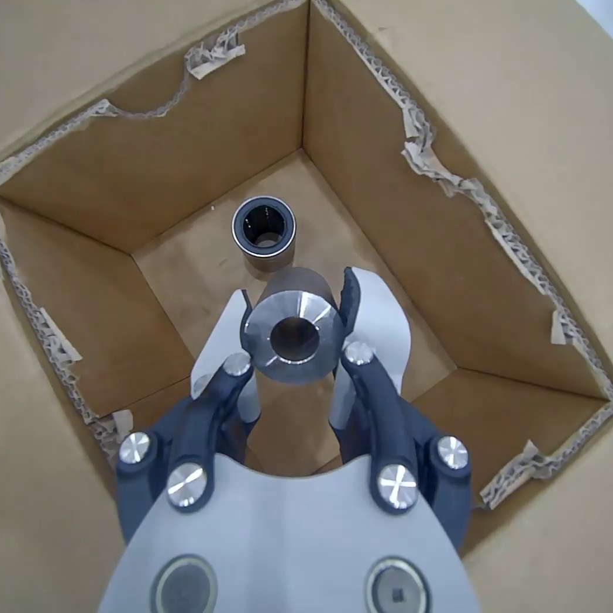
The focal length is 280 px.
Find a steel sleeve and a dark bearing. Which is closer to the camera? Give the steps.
Steel sleeve: at (296, 340), depth ≈ 10.3 cm
Dark bearing: at (262, 231), depth ≈ 26.6 cm
Compare the depths: 10.3 < 26.6
Closer: steel sleeve
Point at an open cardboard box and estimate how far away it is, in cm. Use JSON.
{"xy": [116, 141], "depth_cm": 16.7}
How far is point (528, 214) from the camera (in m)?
0.134
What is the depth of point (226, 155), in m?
0.242
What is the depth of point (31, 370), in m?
0.125
